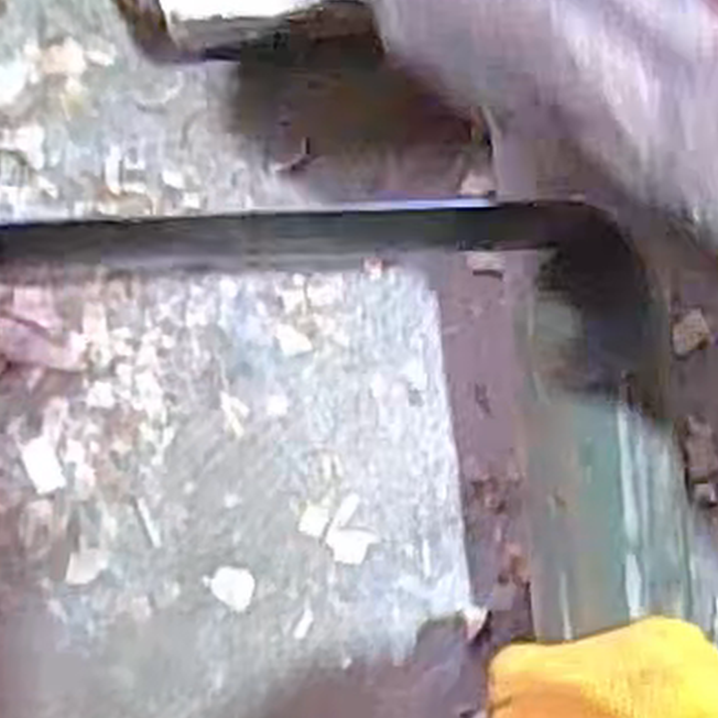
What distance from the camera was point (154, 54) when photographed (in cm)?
49.0

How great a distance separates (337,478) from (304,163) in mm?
122

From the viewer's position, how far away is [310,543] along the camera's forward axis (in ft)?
1.66

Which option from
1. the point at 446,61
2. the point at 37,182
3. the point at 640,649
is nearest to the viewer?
the point at 446,61

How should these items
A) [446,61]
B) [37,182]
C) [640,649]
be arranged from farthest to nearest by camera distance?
[37,182] → [640,649] → [446,61]

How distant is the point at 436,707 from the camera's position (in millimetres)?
509

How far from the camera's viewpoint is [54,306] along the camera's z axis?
1.631 feet

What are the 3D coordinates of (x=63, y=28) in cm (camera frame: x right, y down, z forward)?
(-10.9, -12.4, 49.1)

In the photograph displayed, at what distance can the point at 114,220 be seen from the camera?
494 mm

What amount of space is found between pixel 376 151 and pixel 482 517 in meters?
0.15

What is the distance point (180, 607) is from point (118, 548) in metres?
0.03

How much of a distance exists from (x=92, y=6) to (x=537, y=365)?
8.56 inches

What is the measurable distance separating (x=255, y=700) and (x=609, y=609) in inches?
6.09

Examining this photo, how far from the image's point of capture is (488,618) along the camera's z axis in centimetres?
50.1

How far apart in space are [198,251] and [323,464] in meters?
0.09

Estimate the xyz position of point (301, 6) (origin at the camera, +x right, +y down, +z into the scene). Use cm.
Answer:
(-1.9, -12.1, 43.8)

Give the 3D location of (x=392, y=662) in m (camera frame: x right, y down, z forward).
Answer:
(0.014, 0.117, 0.508)

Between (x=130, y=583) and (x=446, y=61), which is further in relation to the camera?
(x=130, y=583)

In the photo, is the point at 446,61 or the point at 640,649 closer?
the point at 446,61

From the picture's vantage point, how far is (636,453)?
418mm

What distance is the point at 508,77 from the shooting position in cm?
30.7

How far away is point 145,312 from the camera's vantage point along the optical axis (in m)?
0.50
